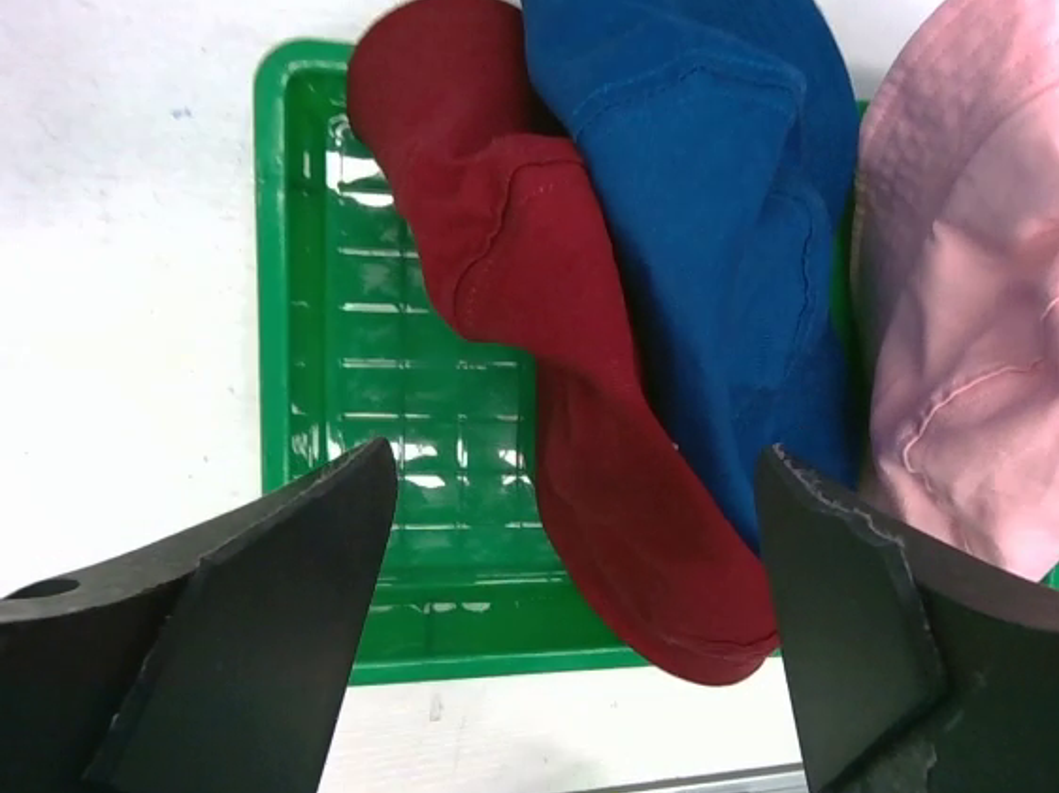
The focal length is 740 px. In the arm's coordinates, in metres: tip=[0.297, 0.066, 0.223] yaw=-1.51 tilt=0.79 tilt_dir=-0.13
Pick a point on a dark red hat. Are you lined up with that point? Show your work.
Dark red hat: pixel (568, 351)
Spot straight below the gripper: (508, 363)
Offset right in the image ≈ 0.003 m
Offset up in the image ≈ 0.020 m
Image right, in the arm's axes = (cos(yaw), sin(yaw)) = (cos(-1.51), sin(-1.51)) = (0.061, -0.998)
Image up, in the arm's axes = (-sin(yaw), cos(yaw)) = (0.998, 0.061)
Move = offset right · image right + offset up · image up = 0.003 · (0.061, -0.998) + 0.020 · (0.998, 0.061) = (0.020, -0.002) m
New position = tip + move = (0.297, 0.066) + (0.020, -0.002) = (0.317, 0.064) m
Length of the move = √(0.020² + (-0.002)²) = 0.02010 m
Lined up (within 0.02 m)? 0.02010 ≥ 0.02, so no
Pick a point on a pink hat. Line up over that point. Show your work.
Pink hat: pixel (997, 294)
Spot straight below the gripper: (508, 363)
Offset right in the image ≈ 0.168 m
Offset up in the image ≈ 0.035 m
Image right, in the arm's axes = (cos(yaw), sin(yaw)) = (cos(-1.51), sin(-1.51)) = (0.061, -0.998)
Image up, in the arm's axes = (-sin(yaw), cos(yaw)) = (0.998, 0.061)
Move = offset right · image right + offset up · image up = 0.168 · (0.061, -0.998) + 0.035 · (0.998, 0.061) = (0.045, -0.166) m
New position = tip + move = (0.297, 0.066) + (0.045, -0.166) = (0.342, -0.100) m
Length of the move = √(0.045² + (-0.166)²) = 0.172 m
Lined up already (within 0.02 m)? 0.172 ≥ 0.02, so no
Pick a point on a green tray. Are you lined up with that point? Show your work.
Green tray: pixel (311, 294)
Spot straight below the gripper: (508, 363)
Offset right in the image ≈ -0.081 m
Offset up in the image ≈ 0.032 m
Image right, in the arm's axes = (cos(yaw), sin(yaw)) = (cos(-1.51), sin(-1.51)) = (0.061, -0.998)
Image up, in the arm's axes = (-sin(yaw), cos(yaw)) = (0.998, 0.061)
Move = offset right · image right + offset up · image up = -0.081 · (0.061, -0.998) + 0.032 · (0.998, 0.061) = (0.027, 0.083) m
New position = tip + move = (0.297, 0.066) + (0.027, 0.083) = (0.324, 0.149) m
Length of the move = √(0.027² + 0.083²) = 0.087 m
Lined up (within 0.02 m)? 0.087 ≥ 0.02, so no
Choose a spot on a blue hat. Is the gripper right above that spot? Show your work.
Blue hat: pixel (698, 162)
Spot straight below the gripper: (508, 363)
Offset right in the image ≈ 0.037 m
Offset up in the image ≈ 0.067 m
Image right, in the arm's axes = (cos(yaw), sin(yaw)) = (cos(-1.51), sin(-1.51)) = (0.061, -0.998)
Image up, in the arm's axes = (-sin(yaw), cos(yaw)) = (0.998, 0.061)
Move = offset right · image right + offset up · image up = 0.037 · (0.061, -0.998) + 0.067 · (0.998, 0.061) = (0.069, -0.033) m
New position = tip + move = (0.297, 0.066) + (0.069, -0.033) = (0.366, 0.033) m
Length of the move = √(0.069² + (-0.033)²) = 0.076 m
Lined up (within 0.02 m)? 0.076 ≥ 0.02, so no
